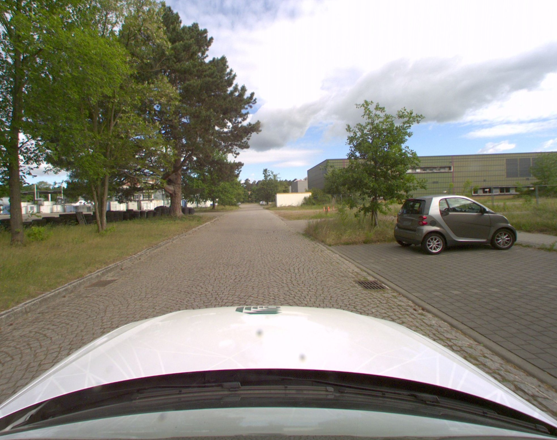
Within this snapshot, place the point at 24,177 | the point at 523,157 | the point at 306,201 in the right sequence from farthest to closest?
the point at 523,157 → the point at 306,201 → the point at 24,177

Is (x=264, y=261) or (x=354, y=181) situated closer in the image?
(x=264, y=261)

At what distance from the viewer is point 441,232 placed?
25.9 ft

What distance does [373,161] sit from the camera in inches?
439

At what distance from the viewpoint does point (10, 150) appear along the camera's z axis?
24.7ft

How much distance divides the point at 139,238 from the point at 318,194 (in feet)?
137

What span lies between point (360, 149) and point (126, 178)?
1759cm

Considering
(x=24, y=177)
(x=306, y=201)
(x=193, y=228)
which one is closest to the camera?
(x=24, y=177)

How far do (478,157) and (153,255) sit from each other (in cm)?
7734

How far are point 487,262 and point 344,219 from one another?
24.1 ft

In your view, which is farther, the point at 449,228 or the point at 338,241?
the point at 338,241

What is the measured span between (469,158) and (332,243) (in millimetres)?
71243

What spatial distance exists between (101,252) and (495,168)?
267 ft

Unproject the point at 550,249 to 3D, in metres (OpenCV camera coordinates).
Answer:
(6.72, 0.71, 7.55)

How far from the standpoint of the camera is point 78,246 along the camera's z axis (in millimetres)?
8765

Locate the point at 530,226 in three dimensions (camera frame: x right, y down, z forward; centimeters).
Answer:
(879, 18, 1055)

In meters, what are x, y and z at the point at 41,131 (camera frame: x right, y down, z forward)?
(-6.09, -2.23, 6.39)

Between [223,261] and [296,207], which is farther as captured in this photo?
[296,207]

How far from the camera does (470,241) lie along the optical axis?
25.9 ft

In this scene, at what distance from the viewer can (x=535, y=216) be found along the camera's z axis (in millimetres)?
10811

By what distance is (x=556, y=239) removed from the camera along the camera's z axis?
874cm

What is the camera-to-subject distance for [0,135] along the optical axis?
6944 mm

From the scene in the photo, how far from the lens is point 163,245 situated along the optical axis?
34.3 ft
